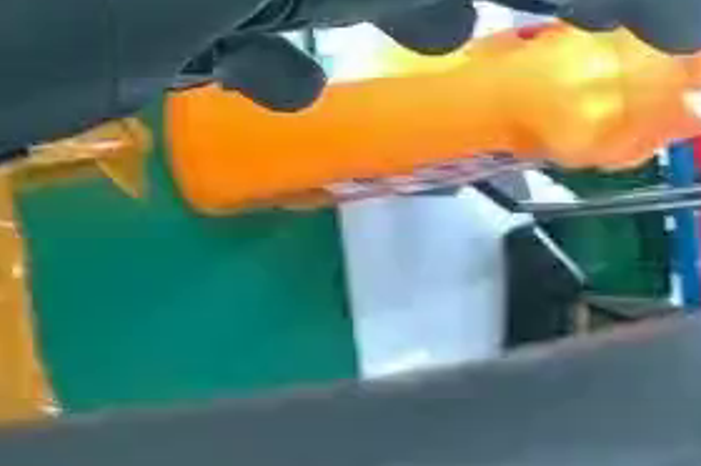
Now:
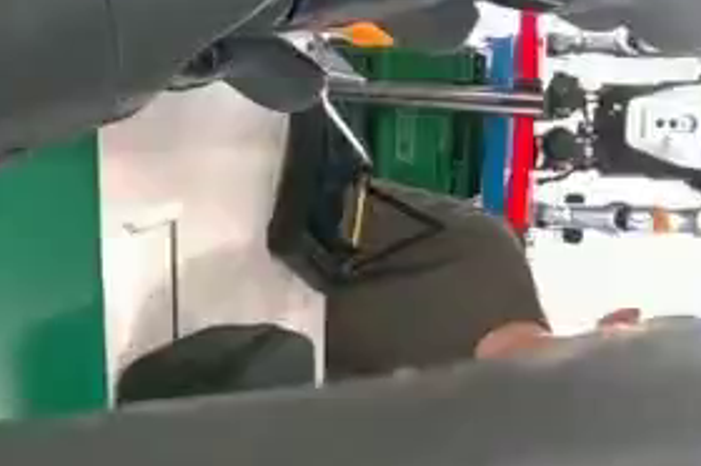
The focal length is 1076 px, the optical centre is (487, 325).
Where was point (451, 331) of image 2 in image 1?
hidden
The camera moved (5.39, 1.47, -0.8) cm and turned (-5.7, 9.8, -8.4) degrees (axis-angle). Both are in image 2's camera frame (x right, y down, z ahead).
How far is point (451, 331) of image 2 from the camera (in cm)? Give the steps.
Same point in image 1: hidden, so can't triangulate
Depth by eye ≈ 136.3 cm
